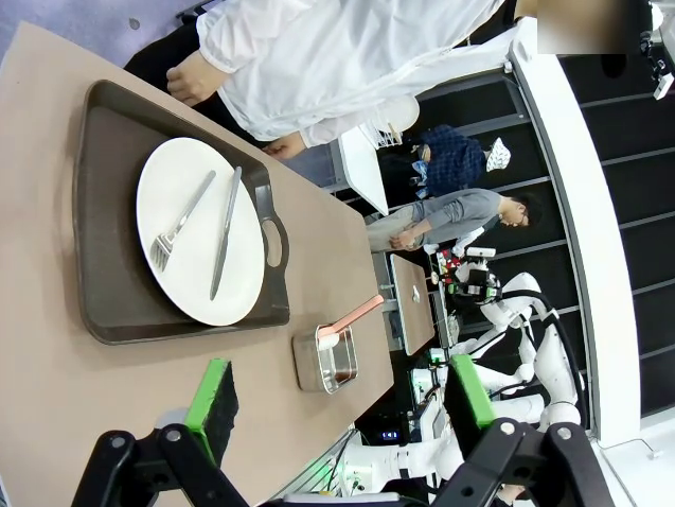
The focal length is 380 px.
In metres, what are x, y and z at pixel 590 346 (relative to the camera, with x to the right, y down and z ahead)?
(2.909, 1.053, 3.669)

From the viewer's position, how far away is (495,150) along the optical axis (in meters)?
2.854

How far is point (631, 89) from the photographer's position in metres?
3.594

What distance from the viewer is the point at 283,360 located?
63.1 cm

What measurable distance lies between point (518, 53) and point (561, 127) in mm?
1212

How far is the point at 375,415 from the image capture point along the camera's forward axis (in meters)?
2.067

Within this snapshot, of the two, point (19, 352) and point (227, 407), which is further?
point (19, 352)

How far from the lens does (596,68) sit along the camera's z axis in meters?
3.821

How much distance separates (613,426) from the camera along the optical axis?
10.696 feet

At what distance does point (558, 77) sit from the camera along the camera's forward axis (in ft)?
13.287

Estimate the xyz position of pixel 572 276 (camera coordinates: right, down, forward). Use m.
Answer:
(2.803, 0.262, 4.001)

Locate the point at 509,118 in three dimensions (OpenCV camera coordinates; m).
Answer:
(2.248, -1.777, 4.503)

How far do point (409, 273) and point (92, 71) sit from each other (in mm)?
2335

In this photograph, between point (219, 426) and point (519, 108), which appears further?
point (519, 108)

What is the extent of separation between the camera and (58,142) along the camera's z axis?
12.19 inches

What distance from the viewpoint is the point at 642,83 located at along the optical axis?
351.7cm

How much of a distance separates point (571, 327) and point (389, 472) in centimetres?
393.3

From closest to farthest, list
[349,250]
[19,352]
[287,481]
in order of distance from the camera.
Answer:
[19,352] → [287,481] → [349,250]

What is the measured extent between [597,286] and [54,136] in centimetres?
465.5

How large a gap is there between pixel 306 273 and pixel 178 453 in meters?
0.699

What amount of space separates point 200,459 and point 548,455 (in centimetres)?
10.0

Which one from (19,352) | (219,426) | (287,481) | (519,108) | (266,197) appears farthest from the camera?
(519,108)

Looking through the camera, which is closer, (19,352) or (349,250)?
(19,352)
